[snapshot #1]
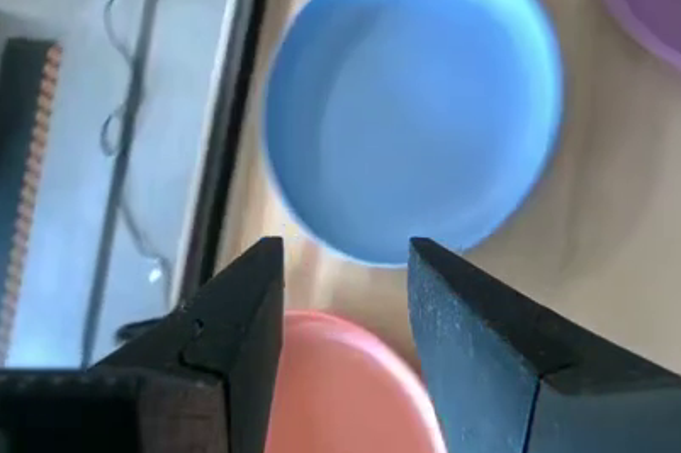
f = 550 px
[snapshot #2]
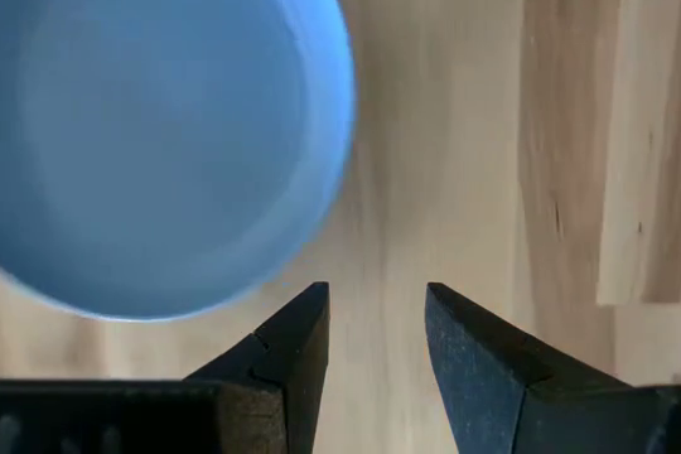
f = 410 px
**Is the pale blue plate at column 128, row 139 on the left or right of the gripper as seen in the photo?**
left

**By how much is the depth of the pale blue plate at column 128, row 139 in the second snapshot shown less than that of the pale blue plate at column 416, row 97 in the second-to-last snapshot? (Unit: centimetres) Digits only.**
15.8

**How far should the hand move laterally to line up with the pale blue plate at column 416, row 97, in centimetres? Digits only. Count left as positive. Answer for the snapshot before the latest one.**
-6.3

